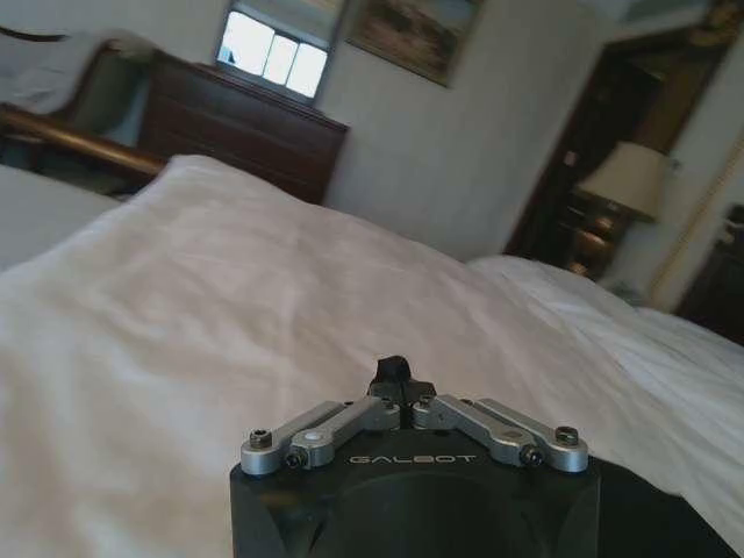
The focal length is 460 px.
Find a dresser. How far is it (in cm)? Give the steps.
Location: (205, 111)
Edge pixels: (147, 99), (336, 157)
Apparent size = √((336 − 147)² + (157 − 99)²) = 198 px
Real size ≈ 110.7 cm
Distance = focal length × real size / apparent size = 460 × 110.7 / 198 = 257.2 cm
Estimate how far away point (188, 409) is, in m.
0.357
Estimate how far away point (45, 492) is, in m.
0.255
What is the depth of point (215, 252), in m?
0.699
